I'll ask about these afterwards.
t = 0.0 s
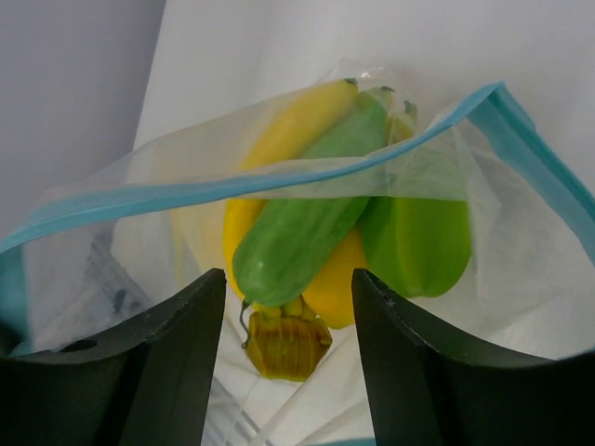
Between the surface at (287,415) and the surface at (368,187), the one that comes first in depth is the surface at (368,187).
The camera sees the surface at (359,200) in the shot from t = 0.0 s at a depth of 8 inches.
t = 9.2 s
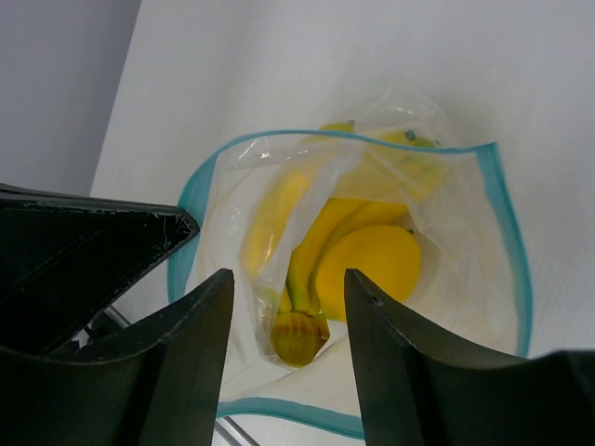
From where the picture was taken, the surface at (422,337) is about 3 inches away.
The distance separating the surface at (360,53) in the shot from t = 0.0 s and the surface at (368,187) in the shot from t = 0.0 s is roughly 7 inches.
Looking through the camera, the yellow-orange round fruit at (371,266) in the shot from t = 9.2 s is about 10 inches away.
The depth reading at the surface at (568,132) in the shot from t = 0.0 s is 8 inches.
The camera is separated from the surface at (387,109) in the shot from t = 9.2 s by 13 inches.
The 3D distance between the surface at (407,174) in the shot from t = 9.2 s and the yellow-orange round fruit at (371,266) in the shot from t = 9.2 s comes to 3 inches.
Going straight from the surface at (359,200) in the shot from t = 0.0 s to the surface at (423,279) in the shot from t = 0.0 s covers 2 inches.
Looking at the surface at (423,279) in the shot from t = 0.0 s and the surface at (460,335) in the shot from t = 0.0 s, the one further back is the surface at (423,279) in the shot from t = 0.0 s.
